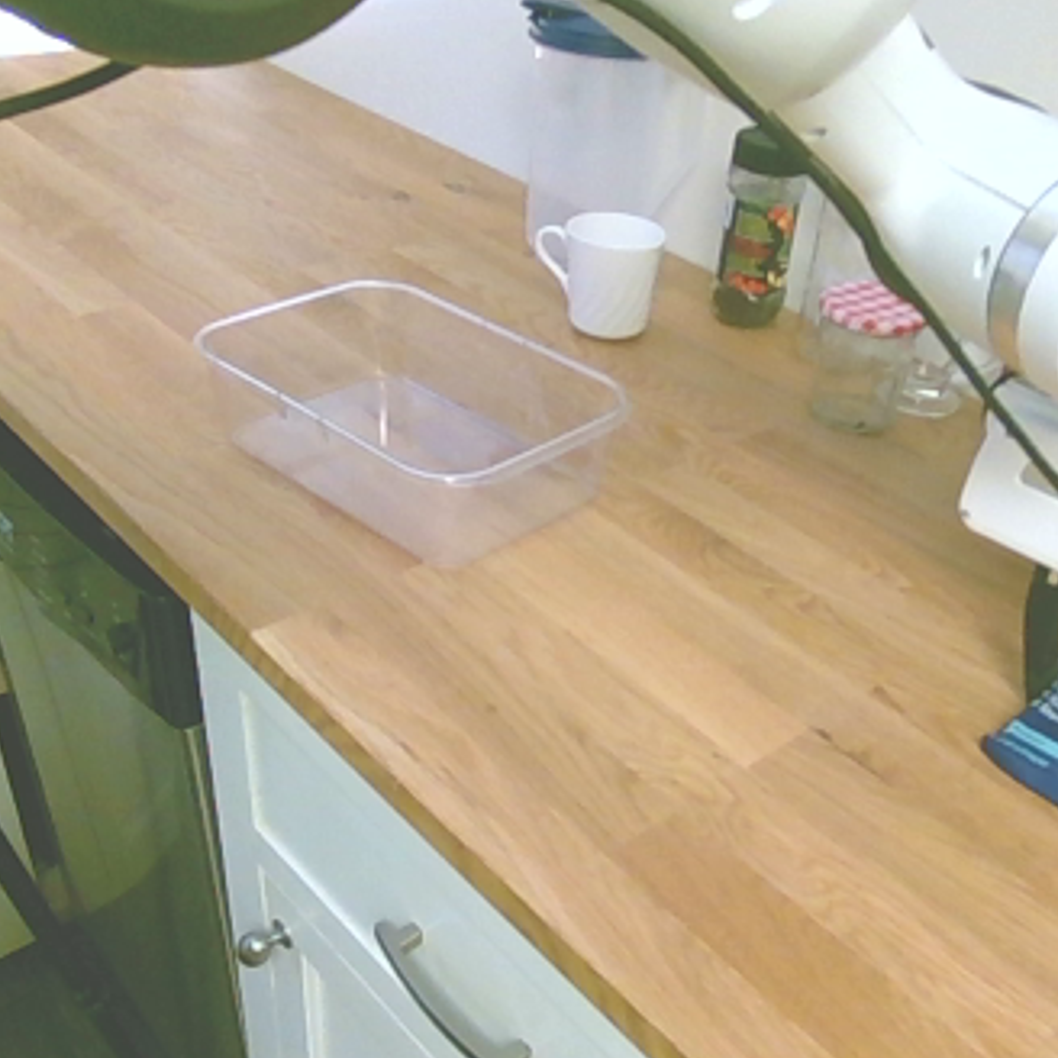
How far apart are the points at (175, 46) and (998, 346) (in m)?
0.370
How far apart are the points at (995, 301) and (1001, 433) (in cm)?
15.3
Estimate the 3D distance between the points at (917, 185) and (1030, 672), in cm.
29.1
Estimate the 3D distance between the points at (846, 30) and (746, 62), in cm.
2.7
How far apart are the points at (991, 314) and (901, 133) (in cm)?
8.1
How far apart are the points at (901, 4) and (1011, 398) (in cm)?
33.9
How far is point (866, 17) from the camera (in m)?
0.328
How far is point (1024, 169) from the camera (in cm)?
49.2
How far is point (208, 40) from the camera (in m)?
0.220
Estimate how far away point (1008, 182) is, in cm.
49.3
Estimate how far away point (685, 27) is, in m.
0.328
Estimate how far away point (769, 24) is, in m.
0.323
